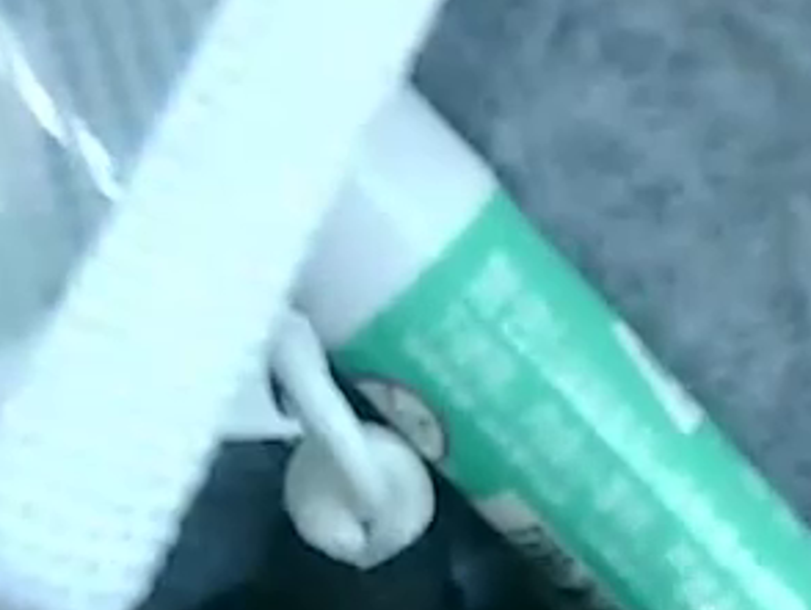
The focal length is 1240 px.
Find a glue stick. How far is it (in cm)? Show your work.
Position in the image: (478, 340)
Opposite edges: (529, 557), (697, 405)
Apparent size = √((697 − 529)² + (557 − 405)²) = 227 px
Real size ≈ 1.9 cm
Depth = focal length × real size ÷ apparent size = 1240 × 1.9 ÷ 227 = 10.4 cm
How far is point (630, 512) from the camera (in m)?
0.101
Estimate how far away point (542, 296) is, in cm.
9.8
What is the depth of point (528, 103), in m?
0.107
